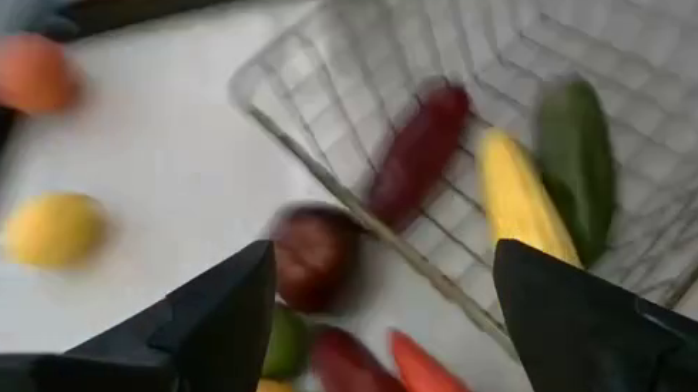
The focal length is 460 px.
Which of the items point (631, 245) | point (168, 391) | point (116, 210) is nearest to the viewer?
point (168, 391)

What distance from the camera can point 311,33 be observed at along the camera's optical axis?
44.4cm

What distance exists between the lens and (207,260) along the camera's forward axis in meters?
0.344

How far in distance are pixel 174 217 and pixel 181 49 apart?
204 mm

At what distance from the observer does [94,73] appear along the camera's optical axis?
489mm

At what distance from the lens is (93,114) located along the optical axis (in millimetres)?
456

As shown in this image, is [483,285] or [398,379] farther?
[483,285]

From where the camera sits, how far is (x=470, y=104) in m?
0.332

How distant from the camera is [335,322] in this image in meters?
0.300

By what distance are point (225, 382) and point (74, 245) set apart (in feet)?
1.102

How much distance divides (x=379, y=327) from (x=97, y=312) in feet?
0.699

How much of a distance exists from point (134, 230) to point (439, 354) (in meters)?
0.256

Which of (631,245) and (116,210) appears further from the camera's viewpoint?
(116,210)

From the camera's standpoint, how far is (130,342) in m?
0.061

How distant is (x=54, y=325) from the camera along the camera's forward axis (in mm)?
345

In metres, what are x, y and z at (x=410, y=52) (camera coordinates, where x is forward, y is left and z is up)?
(0.402, -0.054, 0.127)

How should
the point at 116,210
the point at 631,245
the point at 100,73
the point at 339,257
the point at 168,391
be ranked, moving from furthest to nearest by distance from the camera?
the point at 100,73
the point at 116,210
the point at 631,245
the point at 339,257
the point at 168,391

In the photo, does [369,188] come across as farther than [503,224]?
Yes

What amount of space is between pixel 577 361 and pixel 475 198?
25.1 cm

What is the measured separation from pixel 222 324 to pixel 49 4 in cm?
64.2

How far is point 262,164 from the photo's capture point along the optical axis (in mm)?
377

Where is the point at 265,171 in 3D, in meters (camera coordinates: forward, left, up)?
(0.373, 0.068, 0.020)

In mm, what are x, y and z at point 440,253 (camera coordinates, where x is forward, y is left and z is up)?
(307, -60, -37)
